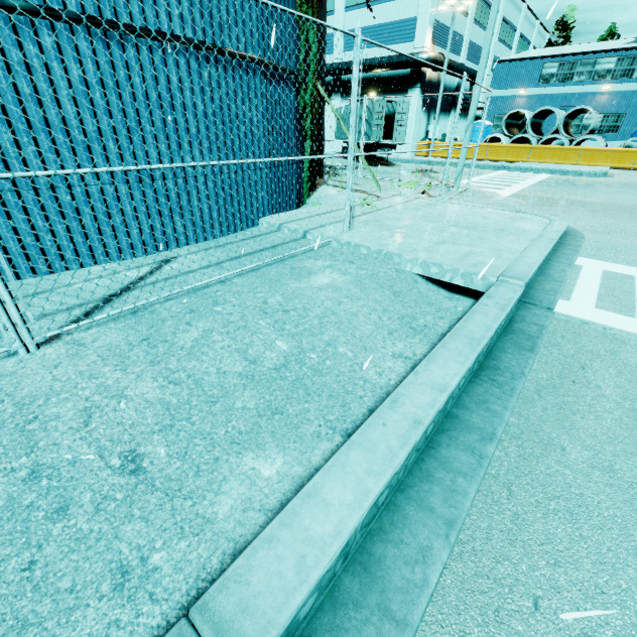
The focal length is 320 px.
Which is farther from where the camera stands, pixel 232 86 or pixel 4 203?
pixel 232 86

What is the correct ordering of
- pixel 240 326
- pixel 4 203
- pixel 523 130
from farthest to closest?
pixel 523 130
pixel 4 203
pixel 240 326

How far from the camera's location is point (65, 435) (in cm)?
223

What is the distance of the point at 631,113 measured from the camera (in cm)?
2564

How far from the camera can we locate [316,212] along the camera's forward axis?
7798 mm

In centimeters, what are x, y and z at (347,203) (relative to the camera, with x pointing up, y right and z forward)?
(213, 53, 597)

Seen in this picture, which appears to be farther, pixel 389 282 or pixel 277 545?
pixel 389 282

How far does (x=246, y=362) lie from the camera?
10.1 ft

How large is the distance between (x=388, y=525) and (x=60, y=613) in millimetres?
1680

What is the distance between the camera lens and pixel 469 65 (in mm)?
31937

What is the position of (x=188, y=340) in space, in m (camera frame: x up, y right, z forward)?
(-0.22, -1.30, 3.23)

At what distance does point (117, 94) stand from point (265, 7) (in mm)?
3476

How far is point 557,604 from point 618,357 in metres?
2.78

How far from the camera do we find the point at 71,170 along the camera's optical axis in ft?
9.21

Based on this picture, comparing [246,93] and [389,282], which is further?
[246,93]

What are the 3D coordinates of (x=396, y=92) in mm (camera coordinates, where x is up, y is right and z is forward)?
(19300, 6666, 27522)

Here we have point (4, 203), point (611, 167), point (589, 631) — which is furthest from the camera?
point (611, 167)

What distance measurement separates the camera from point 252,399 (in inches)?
110

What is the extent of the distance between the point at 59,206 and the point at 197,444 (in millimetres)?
4098

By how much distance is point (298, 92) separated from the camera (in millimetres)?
7657

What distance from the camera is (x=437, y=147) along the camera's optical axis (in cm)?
2759

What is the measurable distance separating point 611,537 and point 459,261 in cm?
380

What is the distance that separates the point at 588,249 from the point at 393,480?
715 centimetres
